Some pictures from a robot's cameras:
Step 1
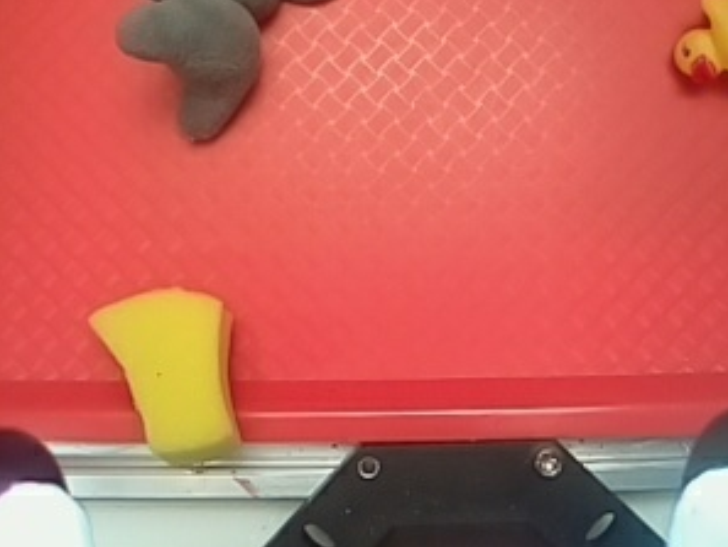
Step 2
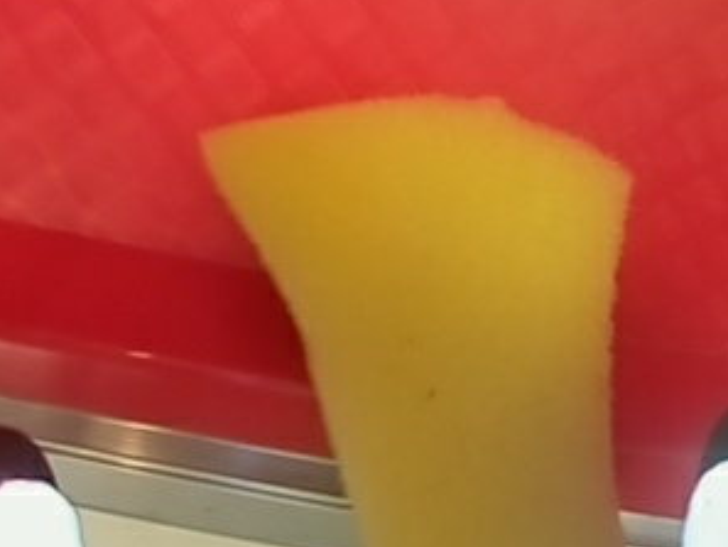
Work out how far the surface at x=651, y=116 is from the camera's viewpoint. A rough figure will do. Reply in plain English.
The z-distance from the camera to the surface at x=651, y=116 is 0.11 metres.

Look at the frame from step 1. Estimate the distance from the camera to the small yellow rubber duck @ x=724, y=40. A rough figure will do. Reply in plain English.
The small yellow rubber duck @ x=724, y=40 lies at roughly 0.27 metres from the camera.

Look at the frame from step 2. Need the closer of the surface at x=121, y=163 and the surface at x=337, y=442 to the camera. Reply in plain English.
Between the surface at x=121, y=163 and the surface at x=337, y=442, the one that comes first in depth is the surface at x=337, y=442.

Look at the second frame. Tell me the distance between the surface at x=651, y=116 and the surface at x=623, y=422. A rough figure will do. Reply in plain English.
The distance of the surface at x=651, y=116 from the surface at x=623, y=422 is about 0.04 metres.

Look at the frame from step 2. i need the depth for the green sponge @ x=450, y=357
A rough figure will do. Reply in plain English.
The range from the camera to the green sponge @ x=450, y=357 is 0.08 metres.

